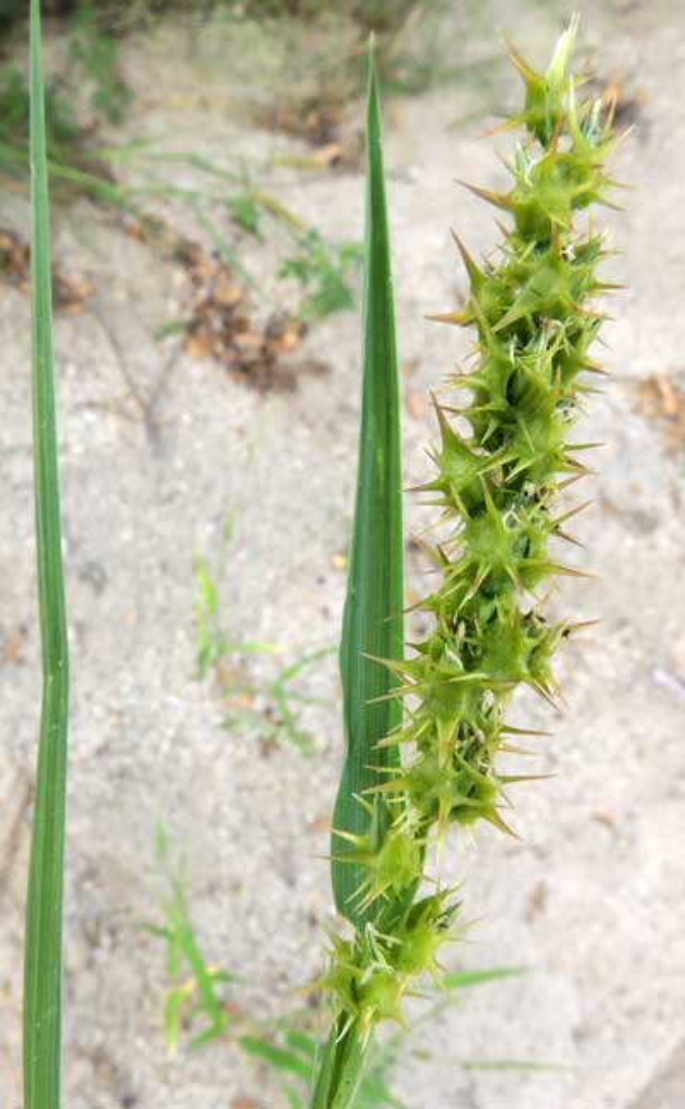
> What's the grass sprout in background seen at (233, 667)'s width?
20 millimetres.
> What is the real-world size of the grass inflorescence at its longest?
80 millimetres.
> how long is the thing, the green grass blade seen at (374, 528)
72 millimetres.
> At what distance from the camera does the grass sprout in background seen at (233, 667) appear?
246 millimetres.
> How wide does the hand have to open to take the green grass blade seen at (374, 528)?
4 millimetres.
